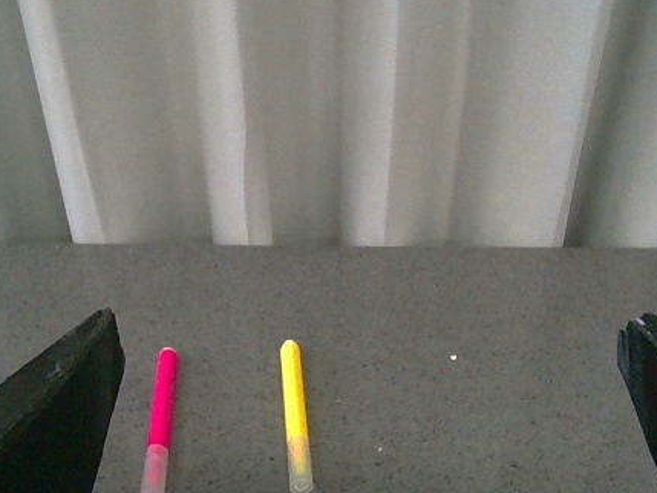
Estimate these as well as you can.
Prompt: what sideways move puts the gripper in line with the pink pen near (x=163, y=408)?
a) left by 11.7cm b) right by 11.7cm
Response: a

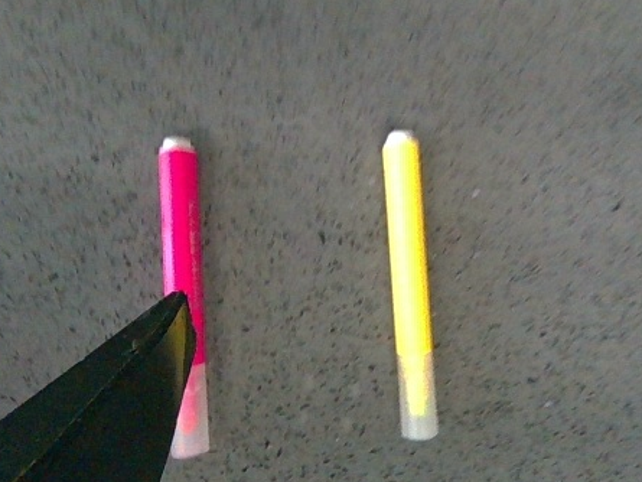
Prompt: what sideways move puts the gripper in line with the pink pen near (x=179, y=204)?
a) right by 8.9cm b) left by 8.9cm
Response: b

